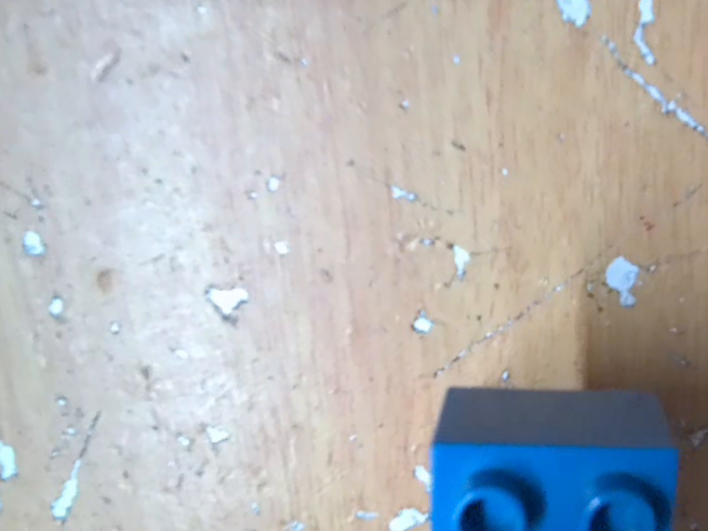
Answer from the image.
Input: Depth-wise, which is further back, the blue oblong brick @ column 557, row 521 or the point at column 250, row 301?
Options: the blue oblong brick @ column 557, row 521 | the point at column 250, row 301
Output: the point at column 250, row 301
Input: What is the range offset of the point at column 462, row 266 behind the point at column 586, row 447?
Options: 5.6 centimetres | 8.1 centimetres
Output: 5.6 centimetres
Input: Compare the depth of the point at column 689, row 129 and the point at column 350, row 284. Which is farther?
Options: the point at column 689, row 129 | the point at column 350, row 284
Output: the point at column 350, row 284
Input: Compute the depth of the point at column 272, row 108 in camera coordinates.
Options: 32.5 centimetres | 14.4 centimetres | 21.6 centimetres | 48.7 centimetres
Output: 14.4 centimetres
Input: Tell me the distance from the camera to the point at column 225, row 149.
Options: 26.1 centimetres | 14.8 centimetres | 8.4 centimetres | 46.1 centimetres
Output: 14.8 centimetres
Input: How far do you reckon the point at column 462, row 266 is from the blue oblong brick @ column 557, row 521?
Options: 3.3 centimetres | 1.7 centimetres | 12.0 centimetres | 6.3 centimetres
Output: 6.3 centimetres
